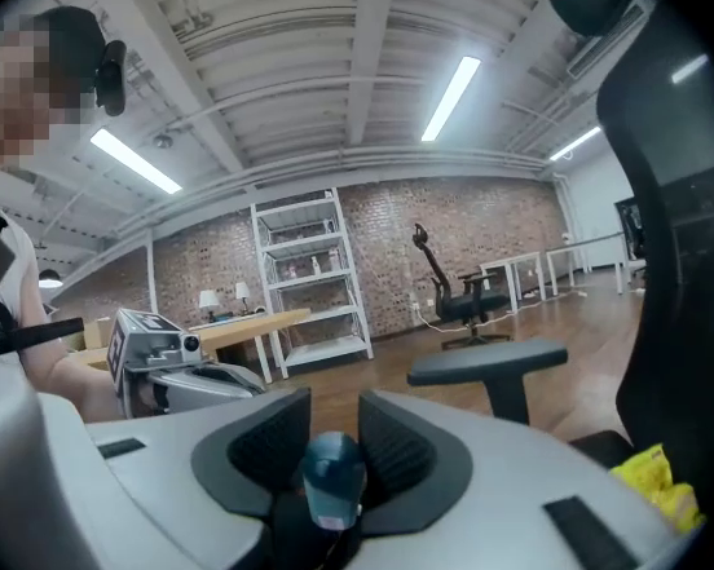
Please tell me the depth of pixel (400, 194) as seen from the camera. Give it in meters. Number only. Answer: 2.77
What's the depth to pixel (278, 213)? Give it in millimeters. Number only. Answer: 2012
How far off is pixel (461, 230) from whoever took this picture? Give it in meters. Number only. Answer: 2.90
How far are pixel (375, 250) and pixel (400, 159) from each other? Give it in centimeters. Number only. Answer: 140
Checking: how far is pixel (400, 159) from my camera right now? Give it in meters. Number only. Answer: 2.55
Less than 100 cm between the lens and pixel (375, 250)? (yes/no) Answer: no
